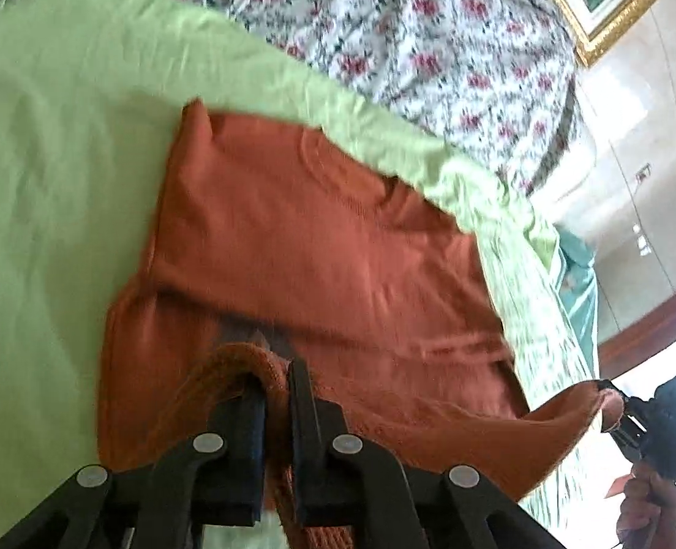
### What's the camera's distance to pixel (57, 279)?
about 18.7 cm

### Report the depth value at pixel (552, 104).
about 68.1 cm

### How far from the camera would you say pixel (105, 363) is?
about 18.5 cm

### Relative to the camera, is pixel (297, 234) farther off than pixel (45, 486)? Reply YES or NO.
YES

### Which is closer to where the photo was taken from, pixel (460, 277) or pixel (156, 343)?
pixel (156, 343)

